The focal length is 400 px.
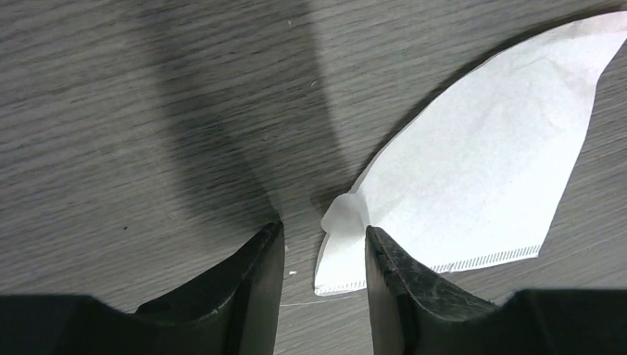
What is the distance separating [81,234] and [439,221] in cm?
13.4

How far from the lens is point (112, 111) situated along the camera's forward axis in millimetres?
115

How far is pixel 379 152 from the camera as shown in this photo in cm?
14.3

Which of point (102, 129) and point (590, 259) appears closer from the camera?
point (102, 129)

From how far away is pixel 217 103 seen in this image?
0.121 metres

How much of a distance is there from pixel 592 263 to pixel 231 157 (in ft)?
0.686

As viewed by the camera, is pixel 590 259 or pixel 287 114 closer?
pixel 287 114

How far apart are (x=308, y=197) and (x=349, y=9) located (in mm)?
65

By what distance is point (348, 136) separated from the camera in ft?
0.450

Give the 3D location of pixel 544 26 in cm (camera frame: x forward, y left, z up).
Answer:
(13.1, -7.8, 5.1)

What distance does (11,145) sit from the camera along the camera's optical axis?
114 millimetres

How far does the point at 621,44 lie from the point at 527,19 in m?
0.041

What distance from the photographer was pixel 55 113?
0.368 feet

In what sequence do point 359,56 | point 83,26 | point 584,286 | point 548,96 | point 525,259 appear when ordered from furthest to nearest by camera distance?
point 584,286 → point 525,259 → point 548,96 → point 359,56 → point 83,26

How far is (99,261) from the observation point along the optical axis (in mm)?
141

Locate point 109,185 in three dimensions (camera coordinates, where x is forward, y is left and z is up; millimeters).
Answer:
(127, 63, -3)

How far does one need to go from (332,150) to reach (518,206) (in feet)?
0.310

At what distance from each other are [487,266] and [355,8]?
0.142m

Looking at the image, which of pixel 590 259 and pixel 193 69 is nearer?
pixel 193 69

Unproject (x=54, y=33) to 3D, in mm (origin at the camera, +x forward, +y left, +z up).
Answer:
(102, 65, 36)

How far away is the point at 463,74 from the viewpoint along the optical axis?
5.30 inches

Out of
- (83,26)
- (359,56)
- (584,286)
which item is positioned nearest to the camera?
(83,26)

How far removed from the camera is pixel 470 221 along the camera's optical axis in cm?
17.3
